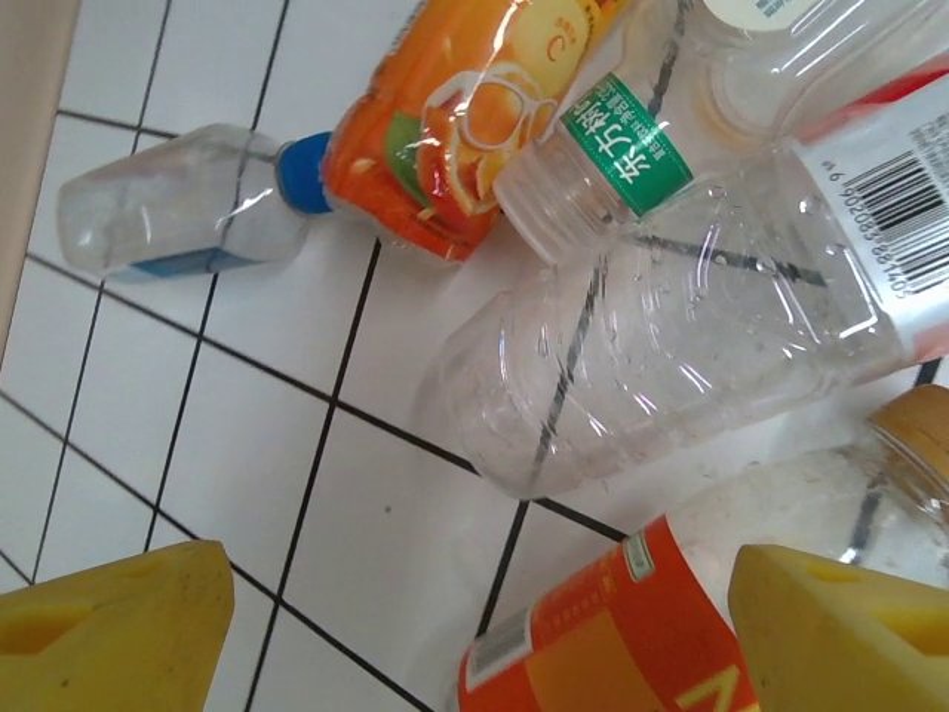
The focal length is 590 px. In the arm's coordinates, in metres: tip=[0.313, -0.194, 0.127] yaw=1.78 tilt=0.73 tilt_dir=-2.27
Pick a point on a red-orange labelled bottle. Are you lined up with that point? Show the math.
Red-orange labelled bottle: at (622, 640)
Where the gripper would land if lowered straight down: (646, 490)
Gap right in the picture ≈ 0.006 m (as if seen from straight overhead; perspective puts the point's pixel left of the landing spot)
Gap up in the picture ≈ -0.029 m
Picture right, in the arm's axes = (cos(yaw), sin(yaw)) = (cos(1.78), sin(1.78)) = (-0.208, 0.978)
Picture up, in the arm's axes = (-sin(yaw), cos(yaw)) = (-0.978, -0.208)
Move = gap right × picture right + gap up × picture up = 0.006 × (-0.208, 0.978) + (-0.029) × (-0.978, -0.208) = (0.027, 0.012) m
Goal = tip + move = (0.313, -0.194) + (0.027, 0.012) = (0.340, -0.182) m
Length of the move = √(0.027² + 0.012²) = 0.030 m
Lined up (within 0.02 m)? 0.030 ≥ 0.02, so no
